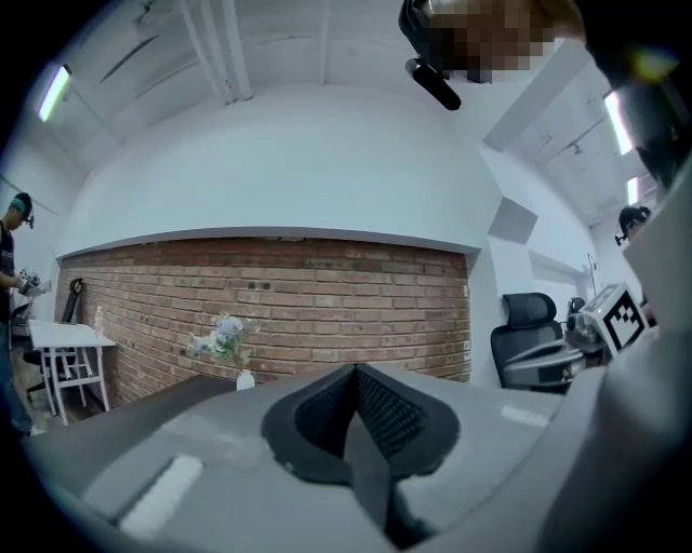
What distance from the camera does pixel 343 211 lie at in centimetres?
65.1

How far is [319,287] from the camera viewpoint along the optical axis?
0.712 m

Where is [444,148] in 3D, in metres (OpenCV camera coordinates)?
(0.651, -0.887, 0.835)

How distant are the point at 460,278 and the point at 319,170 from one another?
924mm

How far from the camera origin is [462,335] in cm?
74.3

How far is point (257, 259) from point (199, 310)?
390mm

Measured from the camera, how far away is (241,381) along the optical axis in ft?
1.382

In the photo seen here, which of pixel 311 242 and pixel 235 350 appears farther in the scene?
pixel 311 242

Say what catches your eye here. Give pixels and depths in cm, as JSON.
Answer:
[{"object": "brick wall", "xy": [271, 293], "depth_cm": 68.2}]

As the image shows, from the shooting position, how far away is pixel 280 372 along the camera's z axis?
2.019ft

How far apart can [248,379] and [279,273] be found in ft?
1.459

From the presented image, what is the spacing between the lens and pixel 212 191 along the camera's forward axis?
0.603m

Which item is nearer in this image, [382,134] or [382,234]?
[382,234]

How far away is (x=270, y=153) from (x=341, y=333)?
3.164ft

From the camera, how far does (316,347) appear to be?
658mm

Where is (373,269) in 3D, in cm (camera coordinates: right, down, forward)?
(11.6, -4.4, 75.8)

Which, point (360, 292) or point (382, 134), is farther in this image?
point (382, 134)

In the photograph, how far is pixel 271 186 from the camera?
64.0 centimetres
